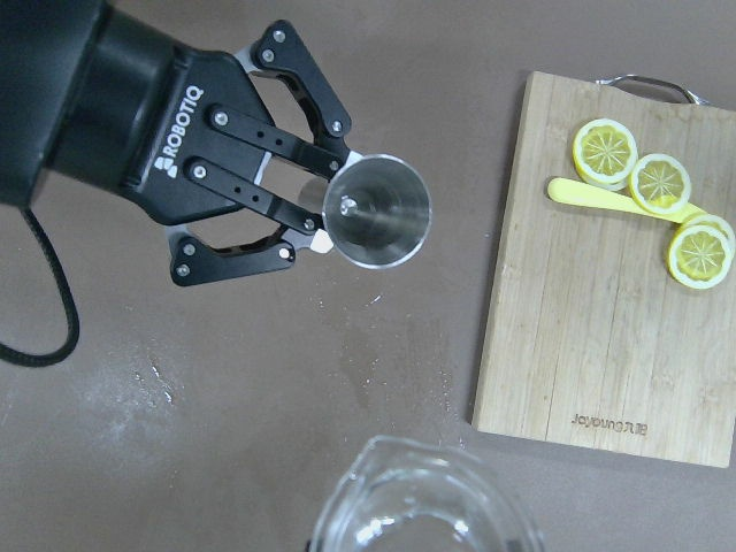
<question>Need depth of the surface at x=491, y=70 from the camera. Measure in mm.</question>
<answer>~497 millimetres</answer>
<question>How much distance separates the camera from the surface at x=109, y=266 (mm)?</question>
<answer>~464 millimetres</answer>
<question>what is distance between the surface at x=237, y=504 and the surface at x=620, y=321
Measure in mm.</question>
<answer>~376 millimetres</answer>
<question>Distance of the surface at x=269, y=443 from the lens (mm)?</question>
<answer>~468 millimetres</answer>
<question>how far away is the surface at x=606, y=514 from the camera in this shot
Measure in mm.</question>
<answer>~487 millimetres</answer>
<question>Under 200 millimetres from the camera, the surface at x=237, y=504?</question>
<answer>Nope</answer>
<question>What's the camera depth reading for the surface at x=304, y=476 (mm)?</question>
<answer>~469 millimetres</answer>
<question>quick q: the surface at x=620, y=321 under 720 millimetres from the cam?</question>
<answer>Yep</answer>
